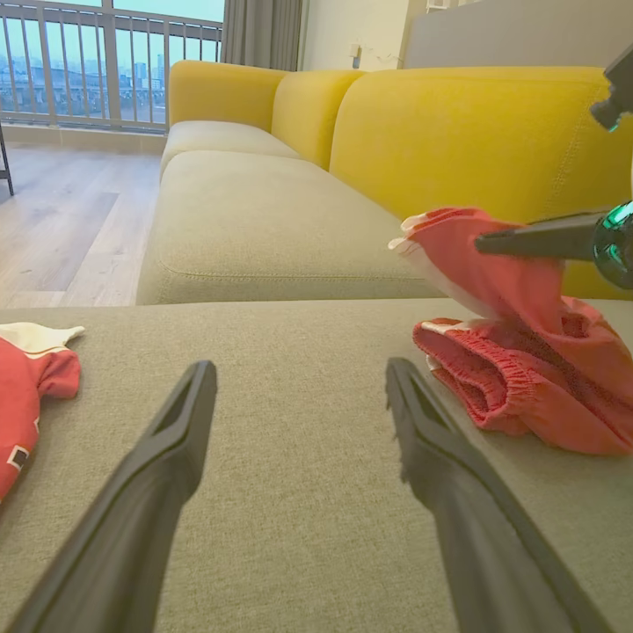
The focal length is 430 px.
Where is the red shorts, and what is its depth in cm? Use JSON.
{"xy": [532, 387], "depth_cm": 27.1}
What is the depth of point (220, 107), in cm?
263.4
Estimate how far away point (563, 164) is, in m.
0.649
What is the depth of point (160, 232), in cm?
76.5
